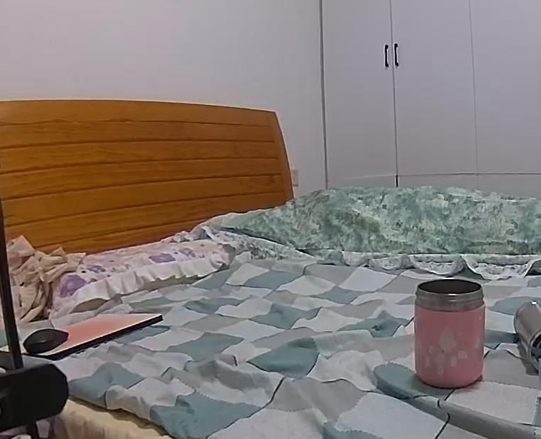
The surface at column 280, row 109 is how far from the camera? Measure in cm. 265.6
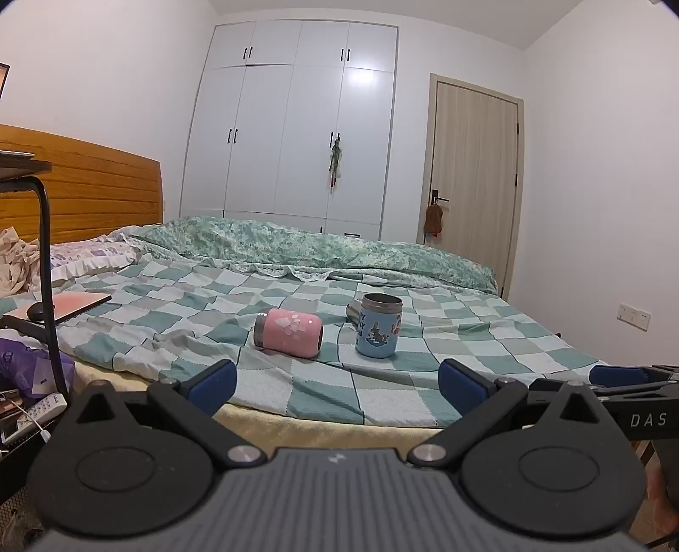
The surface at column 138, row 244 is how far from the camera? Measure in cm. 119.6
